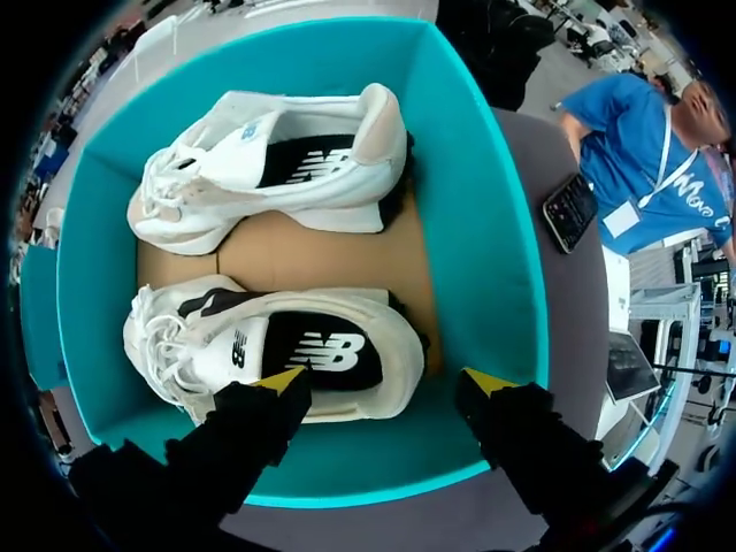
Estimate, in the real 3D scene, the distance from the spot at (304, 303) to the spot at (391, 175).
0.096 m.
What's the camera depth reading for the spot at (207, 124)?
0.112 m.
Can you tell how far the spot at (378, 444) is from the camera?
0.123 m.
